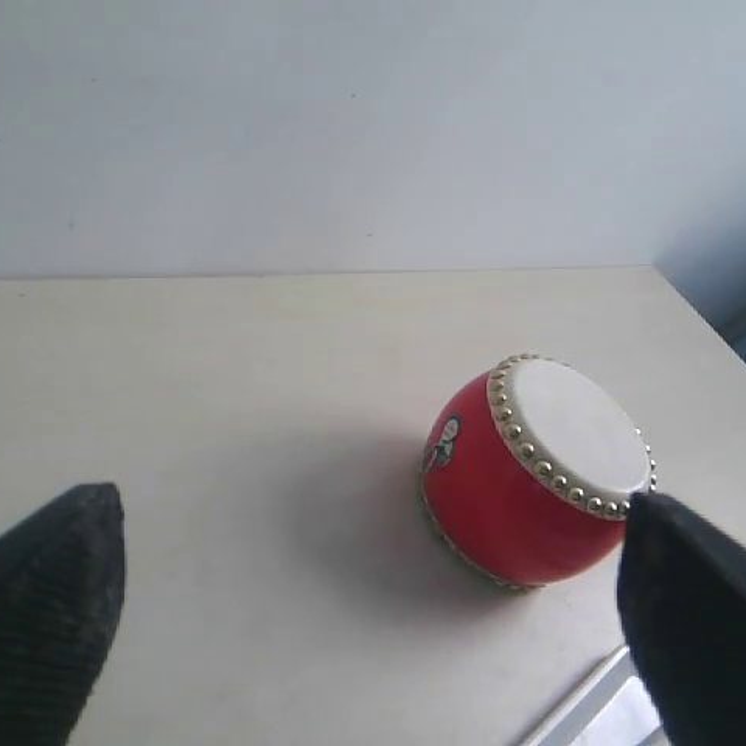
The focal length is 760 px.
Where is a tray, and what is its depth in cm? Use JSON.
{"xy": [597, 718], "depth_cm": 45.7}
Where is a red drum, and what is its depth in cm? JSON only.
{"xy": [532, 484], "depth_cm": 43.4}
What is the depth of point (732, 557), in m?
0.095
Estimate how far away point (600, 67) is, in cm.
61.1
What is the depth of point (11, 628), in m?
0.085
